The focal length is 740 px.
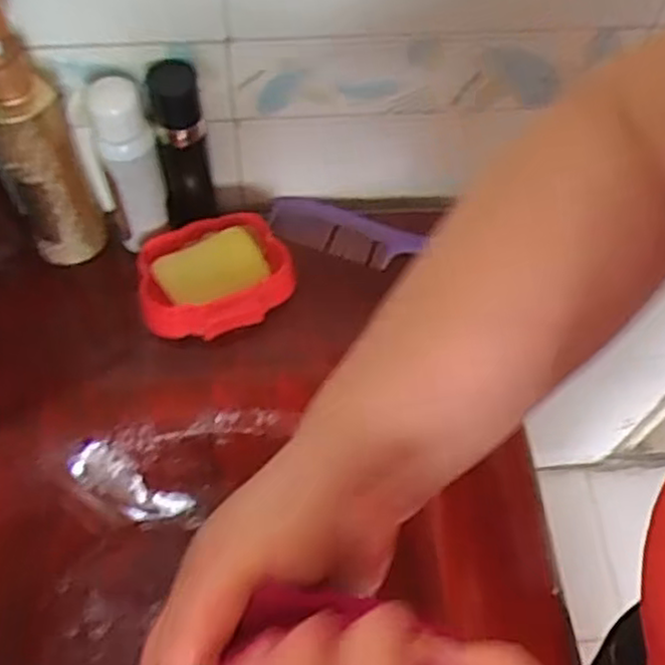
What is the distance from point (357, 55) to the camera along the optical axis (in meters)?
0.516

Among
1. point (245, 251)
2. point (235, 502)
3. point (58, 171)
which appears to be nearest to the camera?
point (235, 502)

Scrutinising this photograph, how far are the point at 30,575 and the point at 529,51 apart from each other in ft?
1.689

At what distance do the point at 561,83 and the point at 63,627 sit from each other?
0.546m

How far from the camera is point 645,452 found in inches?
51.49

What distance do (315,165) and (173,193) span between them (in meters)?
0.119

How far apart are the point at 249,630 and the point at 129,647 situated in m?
0.318

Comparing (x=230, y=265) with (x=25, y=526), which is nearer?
(x=25, y=526)

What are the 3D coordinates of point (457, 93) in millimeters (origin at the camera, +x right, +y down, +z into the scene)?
(94, -180, 556)

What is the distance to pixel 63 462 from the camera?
54.5 cm

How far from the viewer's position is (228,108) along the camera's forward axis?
55.0 cm

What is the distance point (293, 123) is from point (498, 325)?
32.1cm

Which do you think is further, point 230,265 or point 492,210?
point 230,265

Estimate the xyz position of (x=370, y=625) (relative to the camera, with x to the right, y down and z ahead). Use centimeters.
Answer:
(1.2, 9.0, 22.6)

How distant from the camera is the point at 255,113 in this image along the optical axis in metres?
0.554

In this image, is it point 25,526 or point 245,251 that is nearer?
point 25,526

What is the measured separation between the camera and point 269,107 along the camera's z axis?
0.552m

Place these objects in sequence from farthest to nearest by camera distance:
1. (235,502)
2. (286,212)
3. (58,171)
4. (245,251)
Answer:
(286,212) → (245,251) → (58,171) → (235,502)

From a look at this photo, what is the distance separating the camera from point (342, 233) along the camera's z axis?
622 mm

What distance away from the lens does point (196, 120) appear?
1.678 feet

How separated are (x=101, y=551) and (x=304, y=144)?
0.350 m

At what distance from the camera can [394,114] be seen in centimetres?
56.8

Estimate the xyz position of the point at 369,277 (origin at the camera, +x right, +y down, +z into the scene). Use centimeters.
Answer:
(3.0, -4.5, 60.5)
